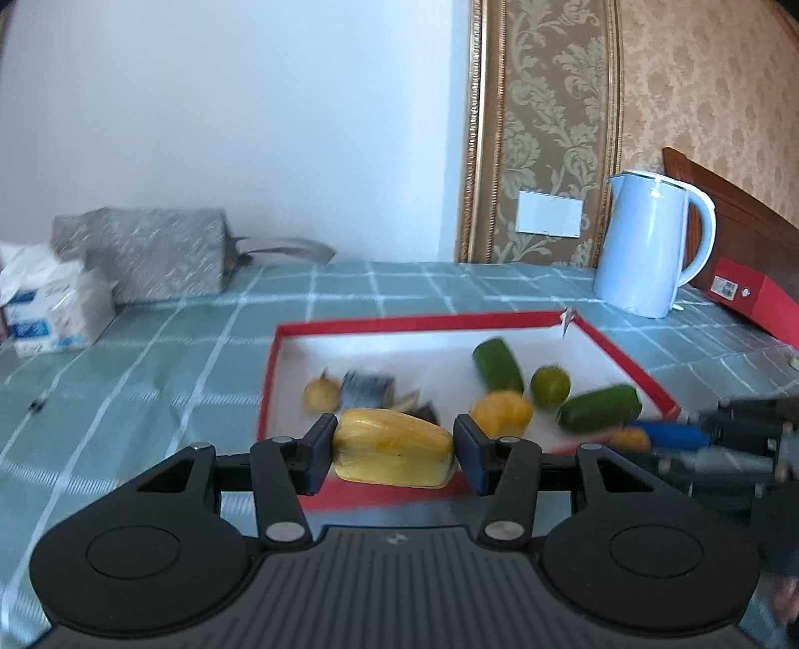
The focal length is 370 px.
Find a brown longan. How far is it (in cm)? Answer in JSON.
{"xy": [321, 395], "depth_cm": 25.9}
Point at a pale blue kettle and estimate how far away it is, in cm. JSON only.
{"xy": [649, 244], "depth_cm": 48.3}
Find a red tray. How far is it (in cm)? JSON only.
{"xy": [349, 327], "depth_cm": 35.0}
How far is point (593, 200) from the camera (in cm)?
74.9
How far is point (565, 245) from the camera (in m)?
0.784
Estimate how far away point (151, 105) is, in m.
0.555
